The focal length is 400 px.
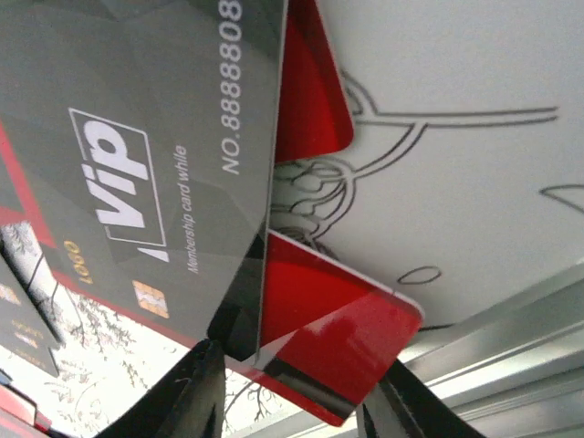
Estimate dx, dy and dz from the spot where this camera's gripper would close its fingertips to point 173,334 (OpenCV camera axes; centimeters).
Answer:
(-2.9, -0.5, 0.2)

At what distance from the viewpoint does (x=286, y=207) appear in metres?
0.062

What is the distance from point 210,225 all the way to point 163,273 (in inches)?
0.87

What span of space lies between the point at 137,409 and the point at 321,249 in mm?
40

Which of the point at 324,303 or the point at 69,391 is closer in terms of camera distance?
the point at 324,303

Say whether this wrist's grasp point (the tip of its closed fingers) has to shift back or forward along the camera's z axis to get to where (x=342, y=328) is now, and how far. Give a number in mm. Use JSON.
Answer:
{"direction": "back", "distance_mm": 26}

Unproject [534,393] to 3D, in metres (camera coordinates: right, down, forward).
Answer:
(0.054, 0.039, 0.088)

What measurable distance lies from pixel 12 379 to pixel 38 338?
8.7 cm

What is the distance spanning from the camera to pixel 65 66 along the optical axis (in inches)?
2.34

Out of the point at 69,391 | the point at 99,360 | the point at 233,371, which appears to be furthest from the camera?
the point at 69,391

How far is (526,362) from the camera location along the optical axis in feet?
0.280

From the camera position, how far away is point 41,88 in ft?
0.213

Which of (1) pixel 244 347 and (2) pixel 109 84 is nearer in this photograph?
(2) pixel 109 84

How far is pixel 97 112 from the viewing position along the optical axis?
0.063 meters

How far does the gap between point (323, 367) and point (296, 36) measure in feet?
0.193

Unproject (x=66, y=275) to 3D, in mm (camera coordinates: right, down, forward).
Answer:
(-60, 15, 103)

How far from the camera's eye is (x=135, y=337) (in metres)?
0.112

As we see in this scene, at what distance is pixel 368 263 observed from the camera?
6.3 cm

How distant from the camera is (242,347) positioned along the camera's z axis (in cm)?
8.6

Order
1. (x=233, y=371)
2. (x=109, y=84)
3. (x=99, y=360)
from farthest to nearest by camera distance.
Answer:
(x=99, y=360) > (x=233, y=371) > (x=109, y=84)

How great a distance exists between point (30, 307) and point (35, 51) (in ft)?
0.315

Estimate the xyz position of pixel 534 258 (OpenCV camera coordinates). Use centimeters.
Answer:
(3.2, 0.5, 5.2)

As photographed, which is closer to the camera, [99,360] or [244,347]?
[244,347]

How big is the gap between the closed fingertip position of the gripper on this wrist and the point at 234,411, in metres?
0.033

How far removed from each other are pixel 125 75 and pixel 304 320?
50 mm

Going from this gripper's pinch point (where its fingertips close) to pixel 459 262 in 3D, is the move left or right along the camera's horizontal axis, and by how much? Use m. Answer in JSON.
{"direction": "right", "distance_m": 0.024}

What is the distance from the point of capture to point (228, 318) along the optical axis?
0.270 ft
